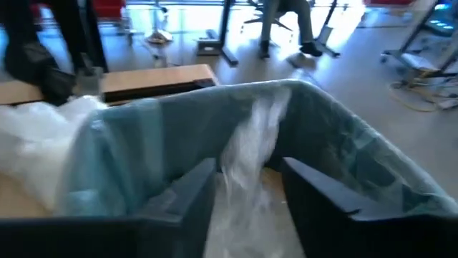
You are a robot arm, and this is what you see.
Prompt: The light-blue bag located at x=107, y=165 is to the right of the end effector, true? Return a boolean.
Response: false

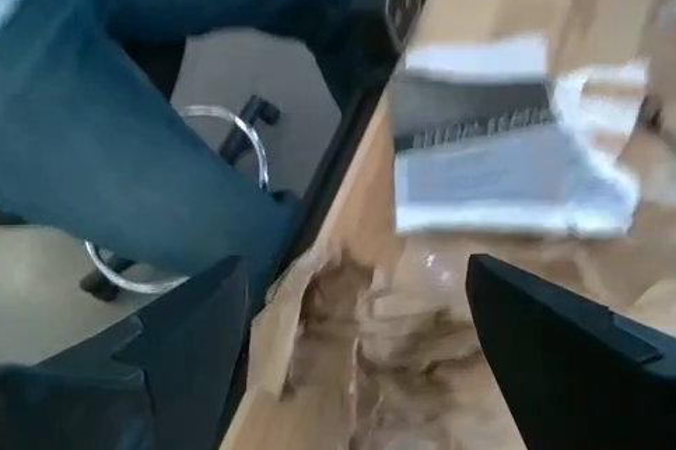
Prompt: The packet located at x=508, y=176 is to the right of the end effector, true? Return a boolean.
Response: true

